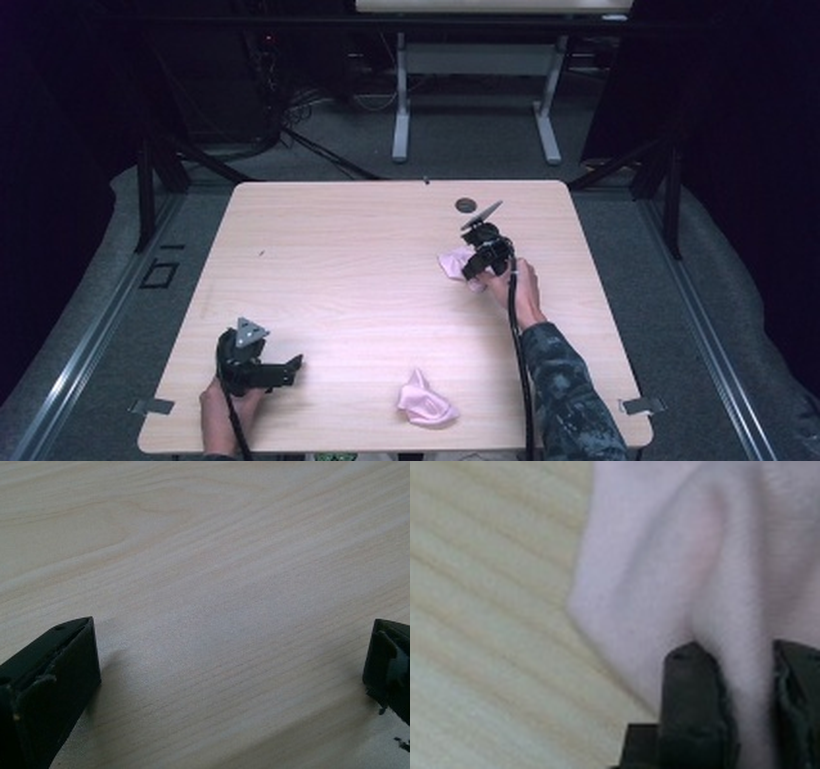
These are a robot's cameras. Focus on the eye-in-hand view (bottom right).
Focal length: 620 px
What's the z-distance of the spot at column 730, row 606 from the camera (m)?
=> 0.087 m.
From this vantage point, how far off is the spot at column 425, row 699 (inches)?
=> 5.1 in.
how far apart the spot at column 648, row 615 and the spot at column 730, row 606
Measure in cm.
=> 1.4 cm.
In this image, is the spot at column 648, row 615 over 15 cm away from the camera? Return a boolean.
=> False
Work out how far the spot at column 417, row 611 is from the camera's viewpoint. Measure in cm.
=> 13.2 cm.
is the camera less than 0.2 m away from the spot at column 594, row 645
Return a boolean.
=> True
